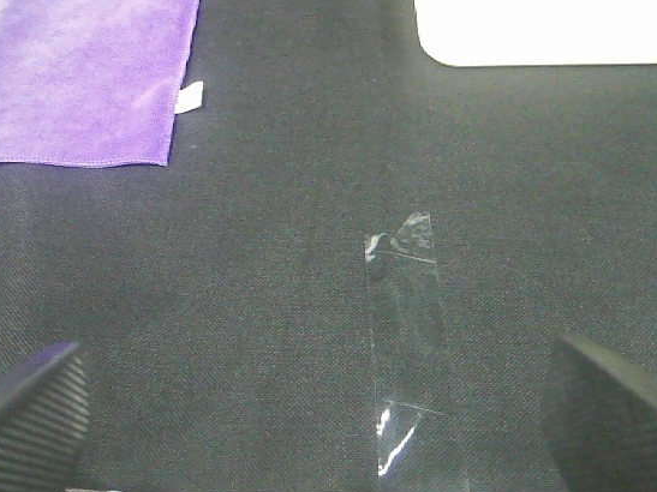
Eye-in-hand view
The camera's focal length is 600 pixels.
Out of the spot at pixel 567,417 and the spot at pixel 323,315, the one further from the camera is the spot at pixel 323,315.
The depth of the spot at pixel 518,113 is 435 mm.
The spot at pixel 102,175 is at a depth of 403 mm.
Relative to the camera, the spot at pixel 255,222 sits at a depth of 382 mm.
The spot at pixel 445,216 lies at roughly 387 mm from the camera.
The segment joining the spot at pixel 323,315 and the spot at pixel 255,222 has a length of 78 mm.
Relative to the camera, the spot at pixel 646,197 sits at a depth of 397 mm.
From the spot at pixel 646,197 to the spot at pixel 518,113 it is 102 mm.
